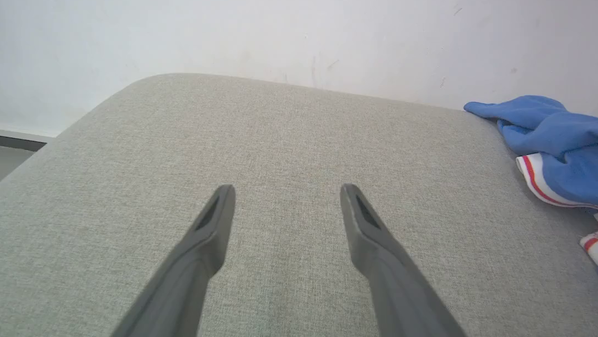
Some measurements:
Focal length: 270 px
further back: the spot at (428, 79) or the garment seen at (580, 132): the spot at (428, 79)
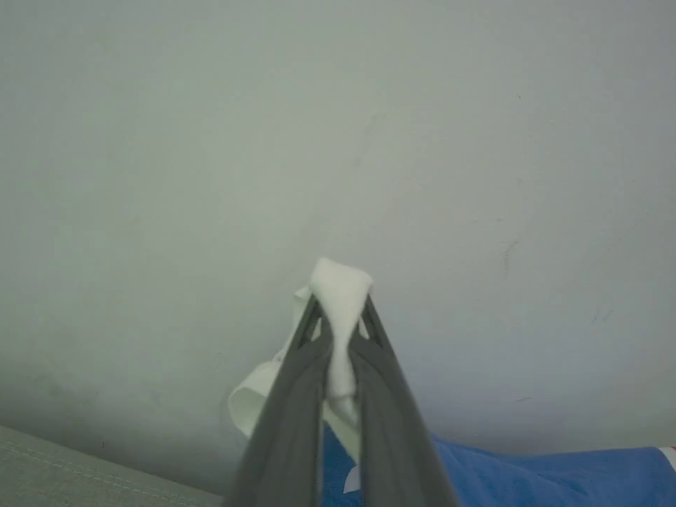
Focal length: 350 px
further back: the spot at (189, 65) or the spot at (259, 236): the spot at (259, 236)
